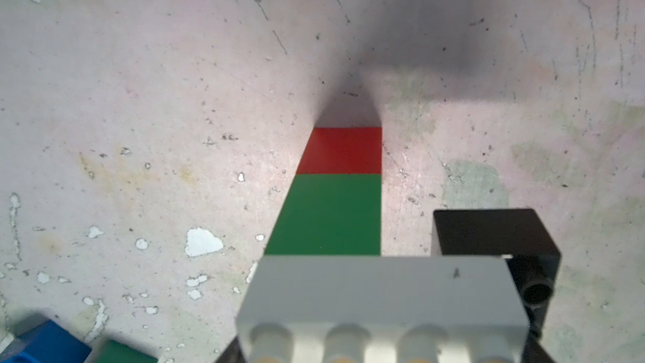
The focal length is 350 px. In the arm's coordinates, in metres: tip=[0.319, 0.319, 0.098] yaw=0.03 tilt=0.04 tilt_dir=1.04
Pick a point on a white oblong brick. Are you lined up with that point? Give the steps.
White oblong brick: at (382, 331)
Where the gripper would land: (372, 169)
Offset right in the picture: about 0.001 m
Offset up in the picture: about 0.026 m, after correcting for the viewing angle (in raw pixels, the point is below the landing spot)
Picture right, in the arm's axes = (cos(yaw), sin(yaw)) = (cos(0.03), sin(0.03)) = (1.000, 0.030)
Picture up, in the arm's axes = (-sin(yaw), cos(yaw)) = (-0.030, 1.000)
Move = offset right * picture right + offset up * picture up = 0.001 * (1.000, 0.030) + 0.026 * (-0.030, 1.000) = (0.000, 0.026) m
Goal = tip + move = (0.319, 0.319) + (0.000, 0.026) = (0.319, 0.345) m
Distance to move = sqrt(0.000^2 + 0.026^2) = 0.026 m
Lined up (within 0.02 m)? 0.026 >= 0.02, so no
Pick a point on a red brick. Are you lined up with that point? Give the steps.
Red brick: at (344, 148)
Where the gripper would land: (372, 169)
Offset right in the picture: about -0.011 m
Offset up in the picture: about 0.020 m
Picture right, in the arm's axes = (cos(yaw), sin(yaw)) = (cos(0.03), sin(0.03)) = (1.000, 0.030)
Picture up, in the arm's axes = (-sin(yaw), cos(yaw)) = (-0.030, 1.000)
Move = offset right * picture right + offset up * picture up = -0.011 * (1.000, 0.030) + 0.020 * (-0.030, 1.000) = (-0.012, 0.020) m
Goal = tip + move = (0.319, 0.319) + (-0.012, 0.020) = (0.307, 0.339) m
Distance to move = sqrt((-0.012)^2 + 0.020^2) = 0.023 m
Lined up (within 0.02 m)? 0.023 >= 0.02, so no
